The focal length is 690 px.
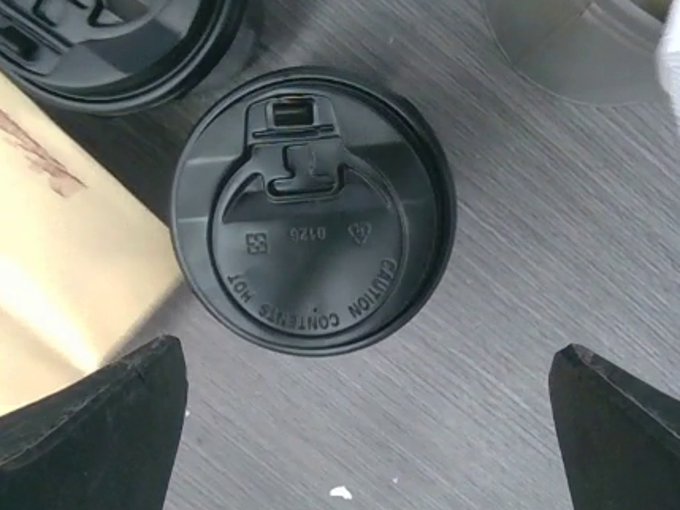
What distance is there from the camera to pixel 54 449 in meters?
0.09

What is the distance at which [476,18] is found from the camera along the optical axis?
28.6 centimetres

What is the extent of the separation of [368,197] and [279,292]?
40 millimetres

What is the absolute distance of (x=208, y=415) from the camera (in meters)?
0.33

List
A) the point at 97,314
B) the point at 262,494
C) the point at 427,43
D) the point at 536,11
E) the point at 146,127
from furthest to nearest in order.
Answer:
the point at 262,494 → the point at 146,127 → the point at 427,43 → the point at 97,314 → the point at 536,11

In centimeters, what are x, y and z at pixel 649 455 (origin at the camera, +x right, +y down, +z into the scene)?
(4.3, 2.8, 9.2)

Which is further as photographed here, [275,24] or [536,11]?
[275,24]

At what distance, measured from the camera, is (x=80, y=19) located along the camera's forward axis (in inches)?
7.95

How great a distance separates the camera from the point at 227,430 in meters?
0.33

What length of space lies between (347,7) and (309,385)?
0.17 metres

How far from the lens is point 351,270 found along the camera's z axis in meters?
0.21

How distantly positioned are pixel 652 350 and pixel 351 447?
0.15 metres

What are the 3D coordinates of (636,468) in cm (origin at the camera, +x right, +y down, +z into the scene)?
(4.4, 3.1, 9.8)

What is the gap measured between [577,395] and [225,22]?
144mm

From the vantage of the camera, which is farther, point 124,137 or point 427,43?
point 124,137

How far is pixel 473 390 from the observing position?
0.31 meters

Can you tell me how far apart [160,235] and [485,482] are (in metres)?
0.19

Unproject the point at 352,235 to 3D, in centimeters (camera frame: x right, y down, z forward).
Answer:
(0.4, -0.6, 20.4)

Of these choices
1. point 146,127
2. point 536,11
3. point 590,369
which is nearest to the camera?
point 590,369

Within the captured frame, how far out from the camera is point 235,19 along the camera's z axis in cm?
20.8

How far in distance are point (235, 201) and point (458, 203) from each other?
0.409 feet

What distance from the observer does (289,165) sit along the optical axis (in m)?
0.20

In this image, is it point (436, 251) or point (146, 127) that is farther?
point (146, 127)
